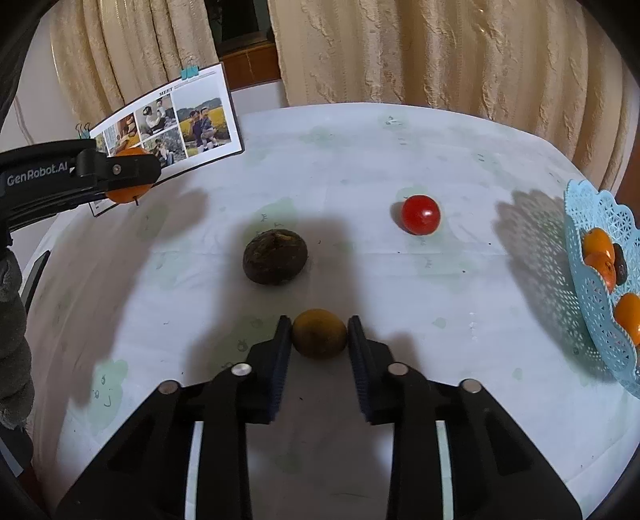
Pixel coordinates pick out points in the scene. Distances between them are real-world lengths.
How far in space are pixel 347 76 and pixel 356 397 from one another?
610 millimetres

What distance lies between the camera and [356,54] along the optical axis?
387 mm

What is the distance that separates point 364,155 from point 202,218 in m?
0.184

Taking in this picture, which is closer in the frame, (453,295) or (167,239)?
(453,295)

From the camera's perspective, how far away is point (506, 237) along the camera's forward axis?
155 millimetres

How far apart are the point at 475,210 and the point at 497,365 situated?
0.443ft

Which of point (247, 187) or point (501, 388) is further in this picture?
point (247, 187)

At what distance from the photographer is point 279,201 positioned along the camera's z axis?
0.705 feet

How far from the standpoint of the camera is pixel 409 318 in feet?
0.419

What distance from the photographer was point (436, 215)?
153 millimetres

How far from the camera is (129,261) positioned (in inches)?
7.59

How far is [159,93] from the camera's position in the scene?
230 millimetres

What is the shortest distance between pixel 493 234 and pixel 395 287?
10.2 cm

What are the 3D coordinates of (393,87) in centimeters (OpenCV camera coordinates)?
(20.0, -45.9, 50.1)

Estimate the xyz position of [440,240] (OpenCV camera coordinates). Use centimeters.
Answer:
(8.9, -1.6, 16.1)

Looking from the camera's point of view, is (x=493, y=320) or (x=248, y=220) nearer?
(x=493, y=320)

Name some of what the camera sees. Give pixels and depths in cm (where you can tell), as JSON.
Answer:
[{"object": "dark brown round fruit", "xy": [275, 255], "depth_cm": 14.4}, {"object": "light blue lace basket", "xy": [591, 288]}, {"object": "red tomato", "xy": [420, 214], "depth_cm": 15.5}, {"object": "small yellow-brown fruit", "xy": [318, 333], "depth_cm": 10.9}]

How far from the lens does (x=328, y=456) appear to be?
8.7cm
